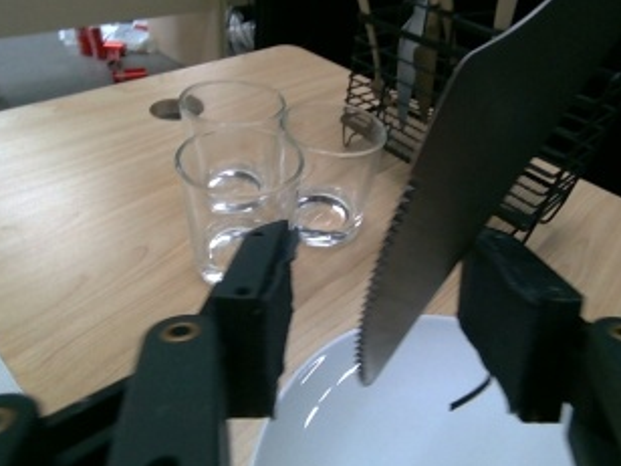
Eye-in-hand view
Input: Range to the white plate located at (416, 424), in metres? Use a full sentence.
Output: The estimated depth of the white plate located at (416, 424) from the camera is 0.230 metres.
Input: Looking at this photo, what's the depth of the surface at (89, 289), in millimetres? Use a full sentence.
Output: The camera is separated from the surface at (89, 289) by 283 millimetres.
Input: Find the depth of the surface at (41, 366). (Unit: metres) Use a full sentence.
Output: The surface at (41, 366) appears at a camera distance of 0.243 metres.
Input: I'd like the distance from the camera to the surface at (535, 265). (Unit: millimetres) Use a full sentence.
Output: From the lens, the surface at (535, 265) is about 80 millimetres away.
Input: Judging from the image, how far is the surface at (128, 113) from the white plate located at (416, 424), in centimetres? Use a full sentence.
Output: A string stretched from the surface at (128, 113) to the white plate located at (416, 424) would measure 39.5 centimetres.
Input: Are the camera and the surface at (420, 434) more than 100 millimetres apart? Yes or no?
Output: yes
